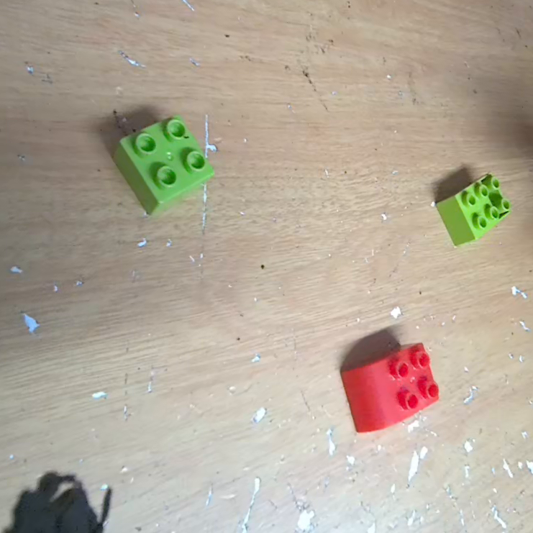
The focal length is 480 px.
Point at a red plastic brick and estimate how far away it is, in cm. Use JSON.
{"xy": [388, 389], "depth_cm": 25.8}
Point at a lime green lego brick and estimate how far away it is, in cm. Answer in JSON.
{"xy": [158, 159], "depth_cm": 22.1}
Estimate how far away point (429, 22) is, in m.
0.389
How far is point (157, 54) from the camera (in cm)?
25.4
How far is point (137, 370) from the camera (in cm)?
21.3
